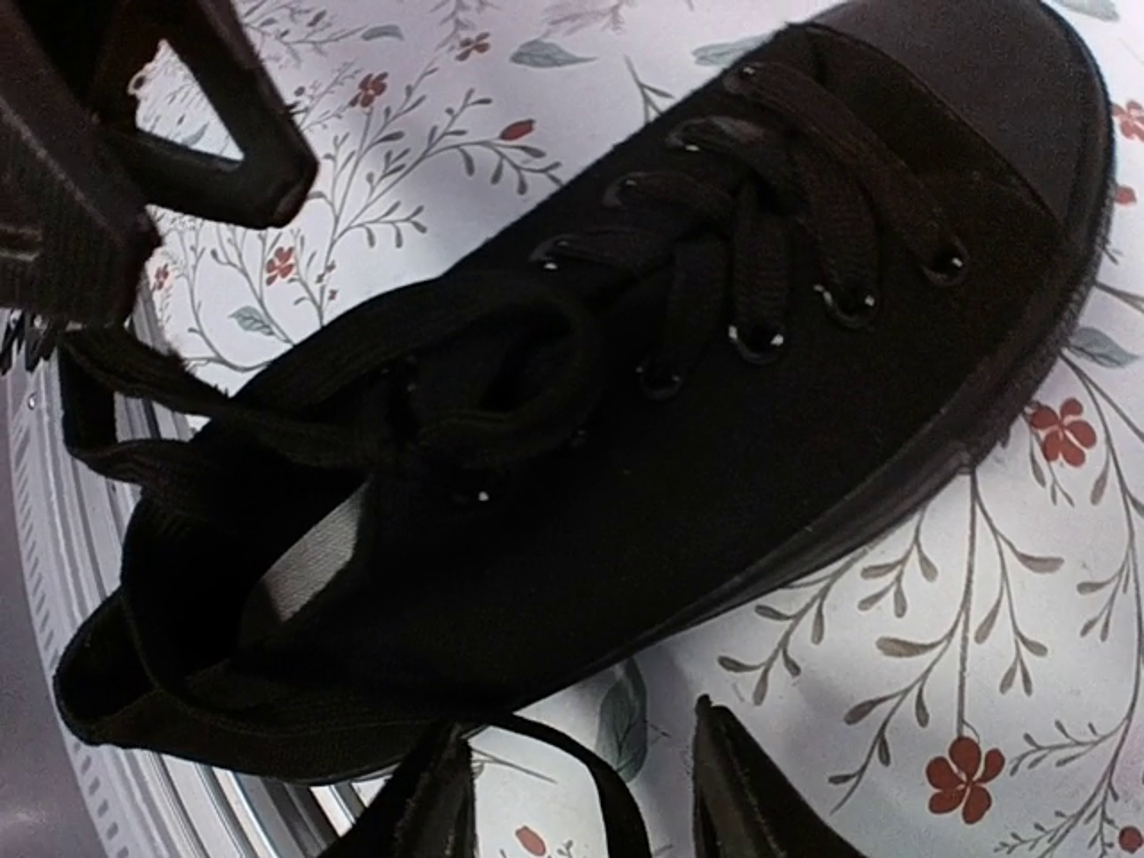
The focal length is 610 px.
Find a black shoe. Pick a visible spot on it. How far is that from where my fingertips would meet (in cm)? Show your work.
Where the fingertips would meet: pixel (582, 737), depth ≈ 9.3 cm
Black shoe: pixel (789, 311), depth ≈ 8.7 cm
Forward = object depth − fingertip depth = 8.7 − 9.3 = -0.6 cm
Right of the fingertips ≈ 3.1 cm
Down from the fingertips ≈ -6.9 cm
Distance = √(forward² + right² + down²) = √((-0.6)² + 3.1² + (-6.9)²) = 7.6 cm
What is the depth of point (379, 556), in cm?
8.5
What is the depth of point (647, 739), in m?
0.115
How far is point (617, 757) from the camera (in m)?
0.117
